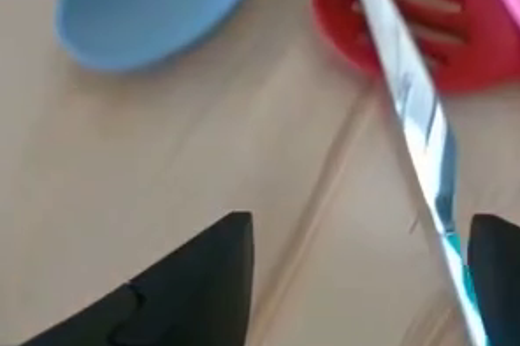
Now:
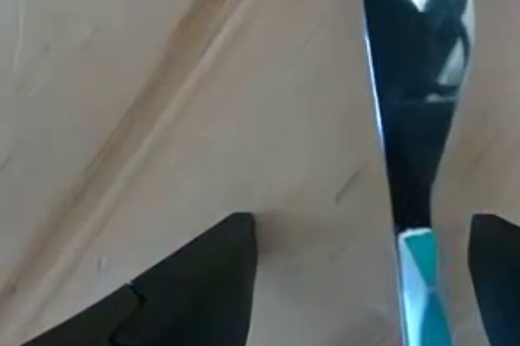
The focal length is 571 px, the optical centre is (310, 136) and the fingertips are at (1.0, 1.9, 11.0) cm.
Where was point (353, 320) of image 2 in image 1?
[428, 295]
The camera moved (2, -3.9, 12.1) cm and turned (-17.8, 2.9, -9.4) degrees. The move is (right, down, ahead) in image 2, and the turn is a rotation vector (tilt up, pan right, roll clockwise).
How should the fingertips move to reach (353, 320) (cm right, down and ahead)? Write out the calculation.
In image 1: (428, 295)
Lens distortion: small
Corrected for the turn = (428, 295) rotated by (17.8, -2.9, 9.4) degrees = (382, 128)
Parallax in y = 128 - 320 = -192 px
Pixels from centre = 128 - 136 = -8 px
Depth = (focal length × move down - pixels from centre × move ahead) / parallax = (571 × (-3.9) - (-8) × 12.1) / (-192) = (-2226.9 - (-96.8)) / (-192) = -2130.1 / (-192) = 11.1 cm
Right of the camera = (x - centre x) × depth / focal length = (353 - 310) × 11.1 / 571 = 0.8 cm
Down from the camera = (y - centre y) × depth / focal length = (320 - 136) × 11.1 / 571 = 3.6 cm
From the fingertips = (right, down, depth) - fingertips = (0.8, 3.6, 11.1) - (1.0, 1.9, 11.0) = (-0.2, 1.7, 0.1) cm
If I closed now, would that point be between the fingertips? maybe
